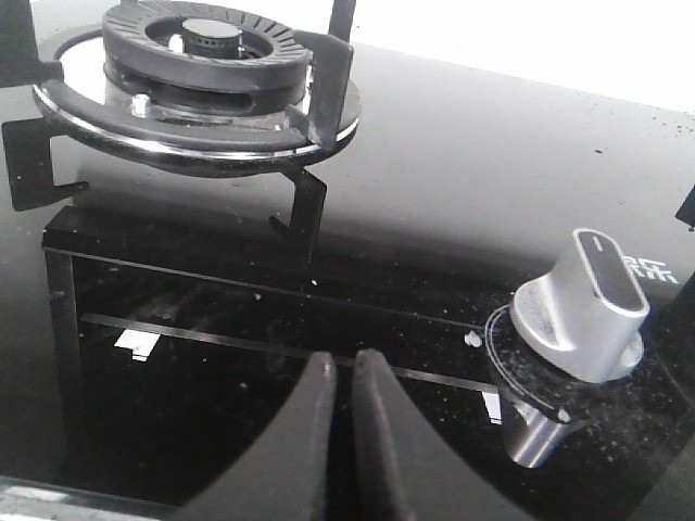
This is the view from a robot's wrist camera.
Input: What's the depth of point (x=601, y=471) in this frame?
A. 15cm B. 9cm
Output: A
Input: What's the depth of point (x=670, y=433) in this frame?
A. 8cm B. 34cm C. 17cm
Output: C
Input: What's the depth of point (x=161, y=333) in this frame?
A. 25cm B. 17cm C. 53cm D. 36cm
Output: B
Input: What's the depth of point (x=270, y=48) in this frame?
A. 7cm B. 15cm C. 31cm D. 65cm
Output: C
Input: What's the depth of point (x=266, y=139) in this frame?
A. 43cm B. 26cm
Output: B
